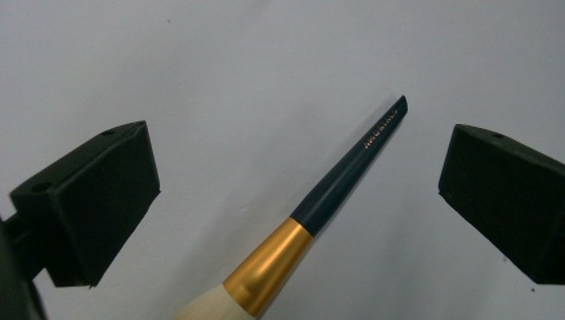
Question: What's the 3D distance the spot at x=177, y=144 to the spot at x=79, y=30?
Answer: Looks like 99 mm.

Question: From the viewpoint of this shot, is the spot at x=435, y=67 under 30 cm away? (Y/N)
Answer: Y.

